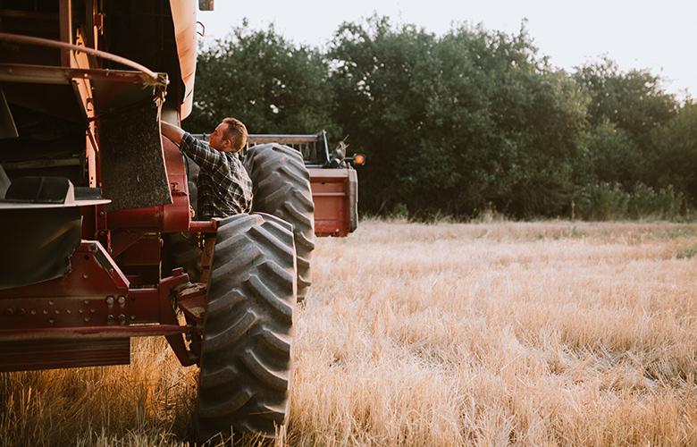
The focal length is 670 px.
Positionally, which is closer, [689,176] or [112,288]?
[112,288]

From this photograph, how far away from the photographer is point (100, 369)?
3.67m

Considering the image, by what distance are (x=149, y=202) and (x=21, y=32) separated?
3.33 feet

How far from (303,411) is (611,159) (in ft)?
75.2

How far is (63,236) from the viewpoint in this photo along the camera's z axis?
246cm

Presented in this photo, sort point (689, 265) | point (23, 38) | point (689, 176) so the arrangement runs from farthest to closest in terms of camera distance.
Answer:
1. point (689, 176)
2. point (689, 265)
3. point (23, 38)

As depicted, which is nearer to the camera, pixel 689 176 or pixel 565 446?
pixel 565 446

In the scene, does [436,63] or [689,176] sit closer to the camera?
[436,63]

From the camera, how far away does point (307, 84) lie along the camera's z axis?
64.4ft

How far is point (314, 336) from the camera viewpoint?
449cm

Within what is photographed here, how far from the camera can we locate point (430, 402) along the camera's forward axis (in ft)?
10.4

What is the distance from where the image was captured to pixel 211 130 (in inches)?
734

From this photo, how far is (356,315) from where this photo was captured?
5.29m

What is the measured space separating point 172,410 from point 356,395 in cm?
86

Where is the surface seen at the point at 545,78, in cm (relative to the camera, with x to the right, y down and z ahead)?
(614, -453, 2089)

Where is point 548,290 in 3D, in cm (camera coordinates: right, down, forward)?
(188, 63, 632)

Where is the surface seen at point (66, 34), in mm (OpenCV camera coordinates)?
(-1163, -780, 2766)

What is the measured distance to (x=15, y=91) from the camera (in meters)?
2.81

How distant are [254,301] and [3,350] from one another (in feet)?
3.18

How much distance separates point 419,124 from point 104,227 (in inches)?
698

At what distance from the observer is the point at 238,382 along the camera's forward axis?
255 cm

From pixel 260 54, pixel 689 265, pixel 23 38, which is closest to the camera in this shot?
pixel 23 38

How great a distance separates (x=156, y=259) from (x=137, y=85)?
1317mm
